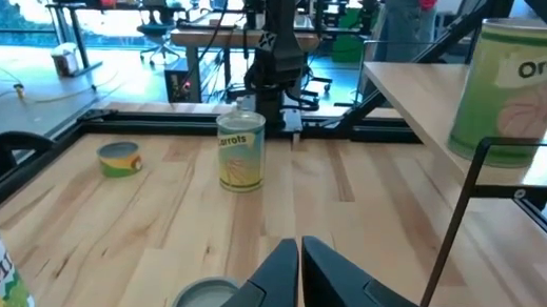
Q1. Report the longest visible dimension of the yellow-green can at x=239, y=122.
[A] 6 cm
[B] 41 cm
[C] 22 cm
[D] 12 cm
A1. D

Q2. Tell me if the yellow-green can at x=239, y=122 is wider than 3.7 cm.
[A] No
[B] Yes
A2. B

